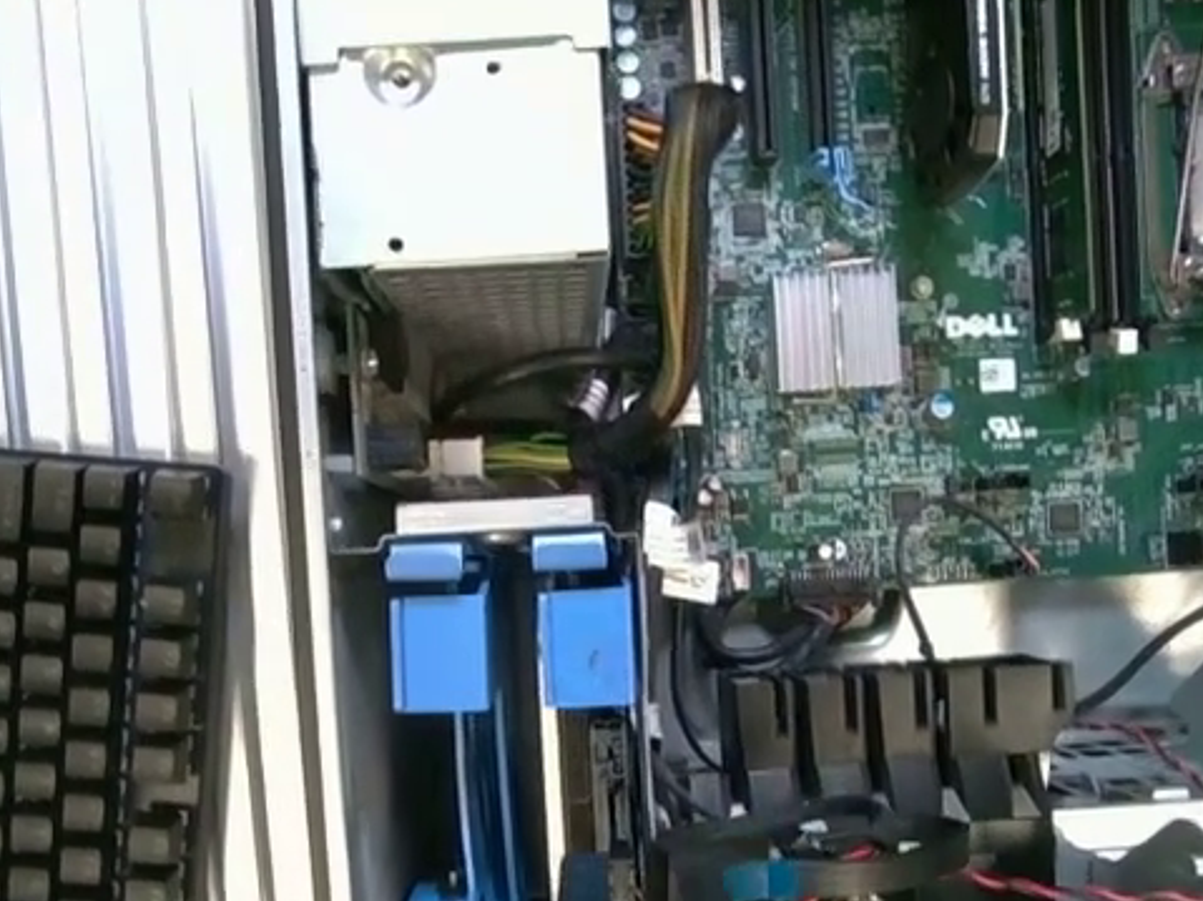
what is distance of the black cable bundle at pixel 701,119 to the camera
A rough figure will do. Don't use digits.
Twenty-eight centimetres
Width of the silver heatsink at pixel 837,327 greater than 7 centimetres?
No
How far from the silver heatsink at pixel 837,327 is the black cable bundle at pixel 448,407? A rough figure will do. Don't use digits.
Fifteen centimetres
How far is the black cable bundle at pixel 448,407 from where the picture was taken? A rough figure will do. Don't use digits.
Twenty-nine centimetres
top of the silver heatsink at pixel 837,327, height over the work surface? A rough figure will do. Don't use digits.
Four centimetres
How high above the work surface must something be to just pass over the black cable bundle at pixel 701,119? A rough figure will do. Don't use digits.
Eleven centimetres
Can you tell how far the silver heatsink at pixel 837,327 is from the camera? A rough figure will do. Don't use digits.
Thirty-five centimetres
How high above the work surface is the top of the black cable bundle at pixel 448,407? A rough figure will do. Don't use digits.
Eleven centimetres
